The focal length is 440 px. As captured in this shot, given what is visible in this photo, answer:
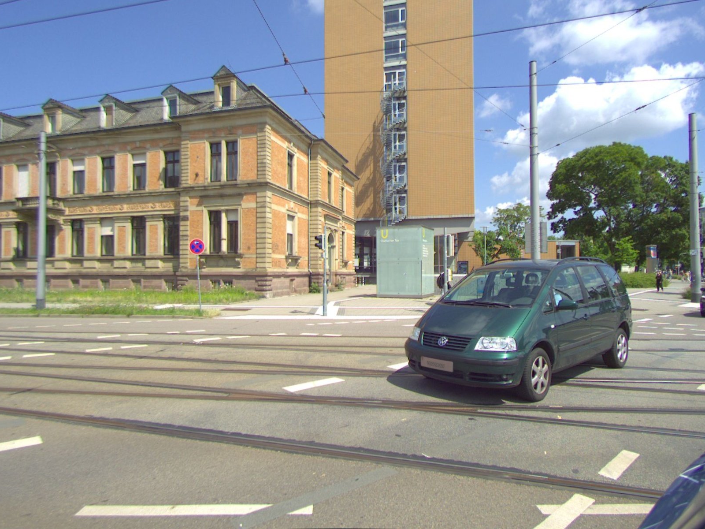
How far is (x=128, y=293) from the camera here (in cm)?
2590

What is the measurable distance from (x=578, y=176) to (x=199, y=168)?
6633cm

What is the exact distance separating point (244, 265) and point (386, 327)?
1492cm

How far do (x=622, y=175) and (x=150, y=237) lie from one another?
60571 mm

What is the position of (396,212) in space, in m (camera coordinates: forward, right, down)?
(52.03, 5.14, -5.92)

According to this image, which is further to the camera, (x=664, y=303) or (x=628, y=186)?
(x=628, y=186)

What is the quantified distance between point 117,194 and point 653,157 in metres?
72.9

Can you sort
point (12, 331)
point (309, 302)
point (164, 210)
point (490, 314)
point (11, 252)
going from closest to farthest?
point (490, 314) < point (12, 331) < point (309, 302) < point (164, 210) < point (11, 252)

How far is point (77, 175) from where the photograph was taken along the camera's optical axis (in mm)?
31064

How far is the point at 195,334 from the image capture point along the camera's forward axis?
430 inches

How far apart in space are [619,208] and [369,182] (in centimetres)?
3462

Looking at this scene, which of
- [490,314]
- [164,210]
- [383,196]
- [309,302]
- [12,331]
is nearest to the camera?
[490,314]

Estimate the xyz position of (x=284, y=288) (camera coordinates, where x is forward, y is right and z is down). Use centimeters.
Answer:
(2775, -435, 144)

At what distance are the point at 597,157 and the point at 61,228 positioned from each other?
218 ft

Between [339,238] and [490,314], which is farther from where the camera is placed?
[339,238]

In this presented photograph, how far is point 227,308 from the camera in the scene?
19148 mm

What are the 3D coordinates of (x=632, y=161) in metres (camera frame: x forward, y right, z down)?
(60.61, 38.31, -13.58)

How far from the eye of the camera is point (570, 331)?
5.87m

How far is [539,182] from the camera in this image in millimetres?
18593

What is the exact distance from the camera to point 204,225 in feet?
87.3

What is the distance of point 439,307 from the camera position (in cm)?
637

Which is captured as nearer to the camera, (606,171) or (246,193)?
(246,193)

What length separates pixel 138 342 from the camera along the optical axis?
9661 millimetres
